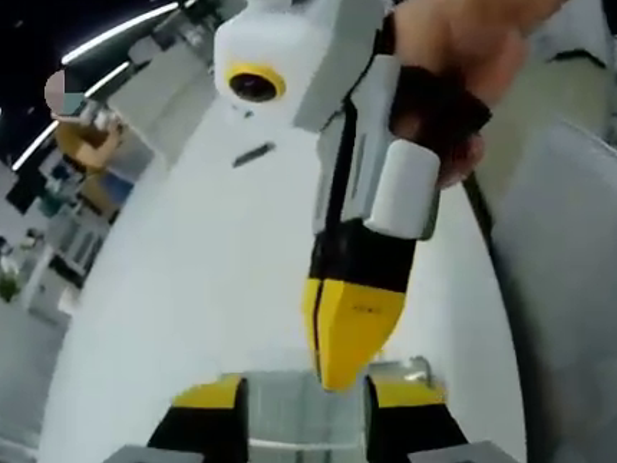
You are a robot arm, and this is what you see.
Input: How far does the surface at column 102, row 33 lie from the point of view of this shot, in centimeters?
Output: Approximately 296.6 cm
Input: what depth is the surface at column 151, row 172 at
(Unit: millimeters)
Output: Approximately 1220 mm
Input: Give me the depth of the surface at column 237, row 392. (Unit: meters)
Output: Approximately 0.091 m
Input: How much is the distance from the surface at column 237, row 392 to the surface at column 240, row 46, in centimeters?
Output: Approximately 13.2 cm
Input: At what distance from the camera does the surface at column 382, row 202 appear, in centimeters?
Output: Approximately 9.7 cm
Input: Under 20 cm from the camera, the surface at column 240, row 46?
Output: Yes
